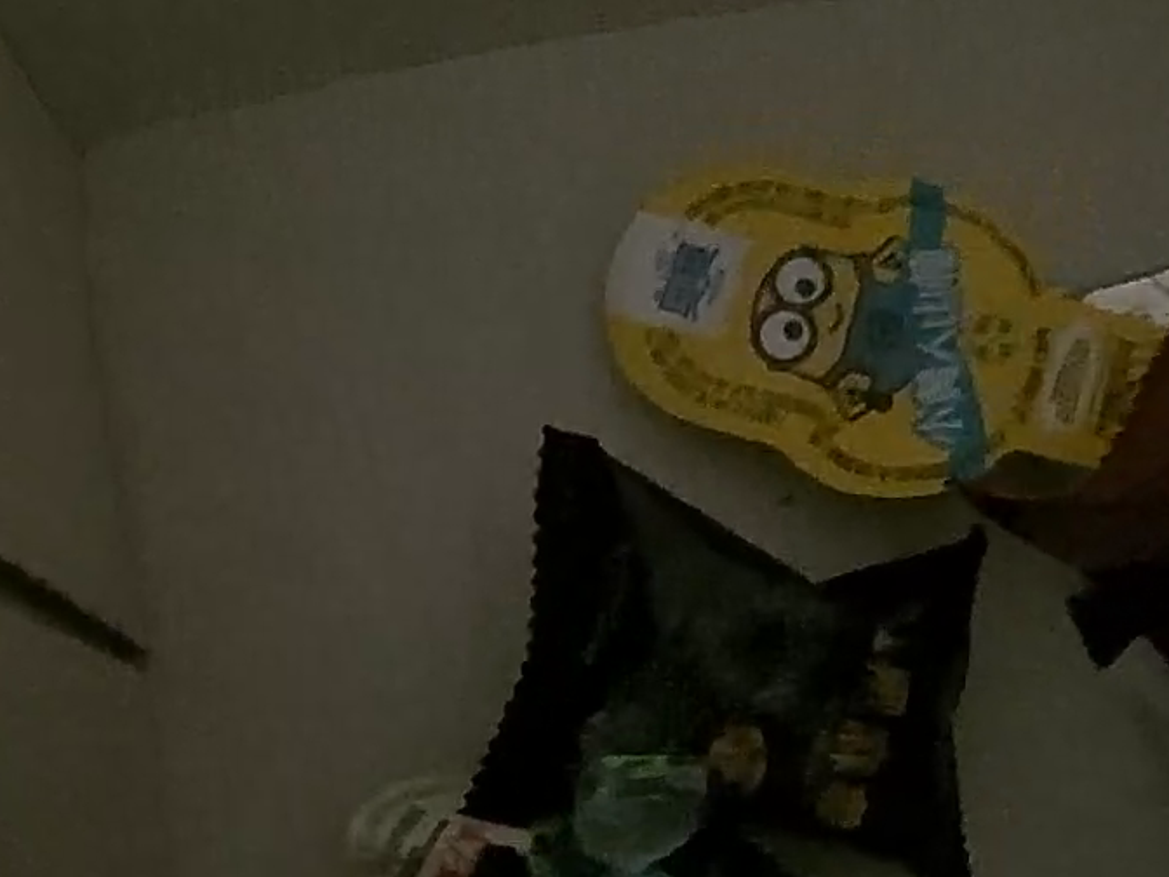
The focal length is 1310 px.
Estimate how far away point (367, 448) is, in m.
0.209
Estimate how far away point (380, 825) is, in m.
0.197
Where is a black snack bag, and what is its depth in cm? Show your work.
Location: (668, 637)
Endpoints: (531, 627), (953, 717)
Apparent span = √((953 − 531)² + (717 − 627)²) = 431 px
Actual span ≈ 6.1 cm
Depth = focal length × actual span ÷ apparent span = 1310 × 6.1 ÷ 431 = 18.5 cm
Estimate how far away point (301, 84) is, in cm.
21.9
